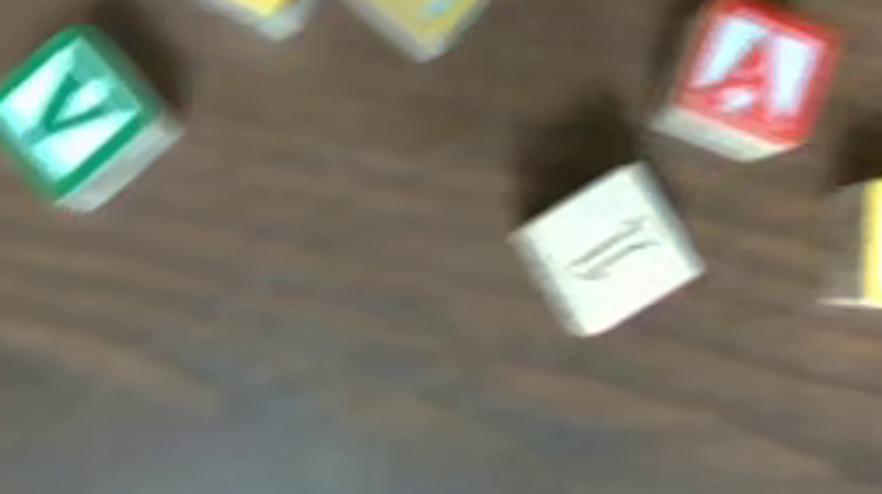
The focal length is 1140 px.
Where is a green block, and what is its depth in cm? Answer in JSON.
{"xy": [75, 113], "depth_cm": 26.1}
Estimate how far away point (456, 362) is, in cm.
29.2
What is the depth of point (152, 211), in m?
0.291
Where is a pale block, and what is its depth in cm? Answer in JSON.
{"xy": [610, 247], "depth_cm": 26.3}
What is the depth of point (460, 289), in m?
0.293
